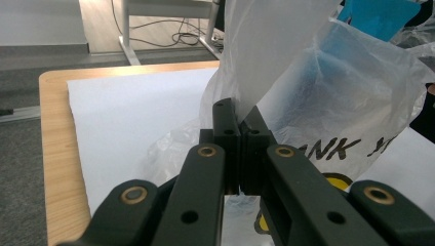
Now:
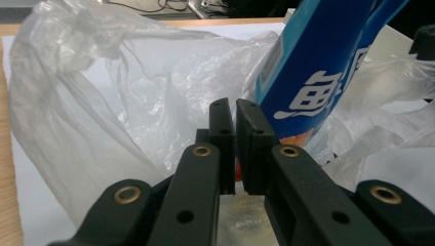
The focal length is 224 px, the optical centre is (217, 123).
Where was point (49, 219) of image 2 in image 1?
hidden
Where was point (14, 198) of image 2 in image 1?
[82, 204]
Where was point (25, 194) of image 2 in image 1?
[92, 200]
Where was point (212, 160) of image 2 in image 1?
on the gripper
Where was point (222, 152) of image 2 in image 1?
on the gripper
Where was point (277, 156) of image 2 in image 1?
on the gripper
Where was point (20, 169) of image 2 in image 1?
[87, 182]
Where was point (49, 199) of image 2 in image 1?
hidden
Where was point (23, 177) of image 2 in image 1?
[90, 188]
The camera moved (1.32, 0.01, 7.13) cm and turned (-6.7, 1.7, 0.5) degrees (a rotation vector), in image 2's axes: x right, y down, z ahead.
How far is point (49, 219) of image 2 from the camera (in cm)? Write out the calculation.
Match in image 1: hidden, so can't triangulate
Estimated depth ≈ 18.2 cm
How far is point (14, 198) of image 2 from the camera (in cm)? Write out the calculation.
Match in image 1: (82, 204)
Lens distortion: small
Corrected for the turn = (82, 204) rotated by (6.7, -1.7, -0.5) degrees = (78, 178)
Shift in x = 78 - 14 = 64 px
Pixels from centre = 78 - 217 = -139 px
Depth = (focal length * move right - pixels from centre * move ahead) / shift = (224 * 1.32 - (-139) * 7.13) / 64 = (295.68 - (-991.07)) / 64 = 1286.75 / 64 = 20.1 cm
